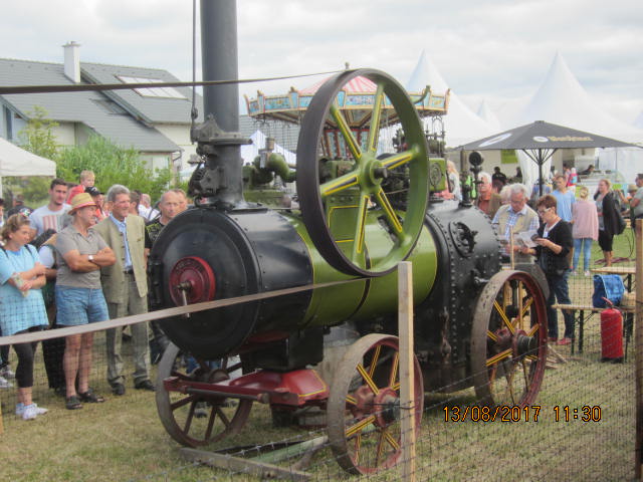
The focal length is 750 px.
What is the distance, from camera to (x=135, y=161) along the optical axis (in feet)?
78.2

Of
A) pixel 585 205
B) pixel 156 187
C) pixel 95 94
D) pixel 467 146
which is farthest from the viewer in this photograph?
pixel 95 94

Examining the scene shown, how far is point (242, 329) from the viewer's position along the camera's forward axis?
3.95 meters

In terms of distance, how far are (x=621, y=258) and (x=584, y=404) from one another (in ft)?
28.5

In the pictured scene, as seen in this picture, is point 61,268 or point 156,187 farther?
point 156,187

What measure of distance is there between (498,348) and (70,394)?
134 inches

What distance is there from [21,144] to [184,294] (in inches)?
996

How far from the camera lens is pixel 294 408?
4.36 metres

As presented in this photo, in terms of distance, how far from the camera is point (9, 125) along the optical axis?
3222cm

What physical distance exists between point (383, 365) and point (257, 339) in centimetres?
102

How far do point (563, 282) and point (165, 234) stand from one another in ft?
15.8

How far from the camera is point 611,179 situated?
2527 cm

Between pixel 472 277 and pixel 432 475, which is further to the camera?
pixel 472 277

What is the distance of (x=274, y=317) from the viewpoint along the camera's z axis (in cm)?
400

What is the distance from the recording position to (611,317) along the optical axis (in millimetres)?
7133

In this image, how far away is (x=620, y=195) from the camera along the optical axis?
20.8 meters

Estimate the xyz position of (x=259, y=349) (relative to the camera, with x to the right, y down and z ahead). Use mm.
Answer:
(-369, 651, 4457)

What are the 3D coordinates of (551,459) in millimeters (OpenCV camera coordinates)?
(1401, 1334, 4555)

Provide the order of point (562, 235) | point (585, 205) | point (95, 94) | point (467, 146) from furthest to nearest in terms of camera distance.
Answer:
point (95, 94) > point (467, 146) > point (585, 205) > point (562, 235)

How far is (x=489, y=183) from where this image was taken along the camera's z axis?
1031 centimetres

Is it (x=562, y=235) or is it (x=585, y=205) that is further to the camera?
(x=585, y=205)

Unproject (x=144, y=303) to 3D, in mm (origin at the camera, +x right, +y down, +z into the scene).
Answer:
(-1600, 567, 6734)

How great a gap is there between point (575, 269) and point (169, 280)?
9.65 m
